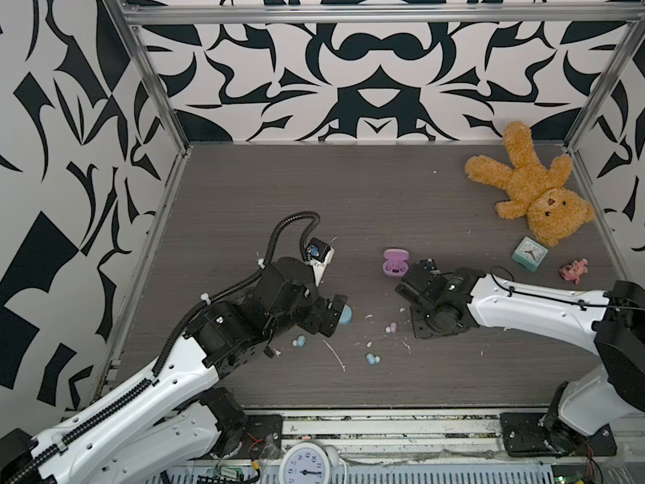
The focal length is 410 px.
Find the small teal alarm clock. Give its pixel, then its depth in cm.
(528, 252), 99.1 cm
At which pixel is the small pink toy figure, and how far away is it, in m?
(572, 271), 0.946 m
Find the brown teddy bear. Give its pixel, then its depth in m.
(556, 212), 0.981 m
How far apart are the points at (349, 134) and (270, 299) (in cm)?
79.4
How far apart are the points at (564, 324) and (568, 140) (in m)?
0.934
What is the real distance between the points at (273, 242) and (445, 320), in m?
0.291
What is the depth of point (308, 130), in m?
1.259
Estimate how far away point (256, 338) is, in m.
0.540
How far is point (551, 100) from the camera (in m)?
1.175
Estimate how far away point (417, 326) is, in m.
0.779
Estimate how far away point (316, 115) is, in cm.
121.0
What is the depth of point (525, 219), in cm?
105.5
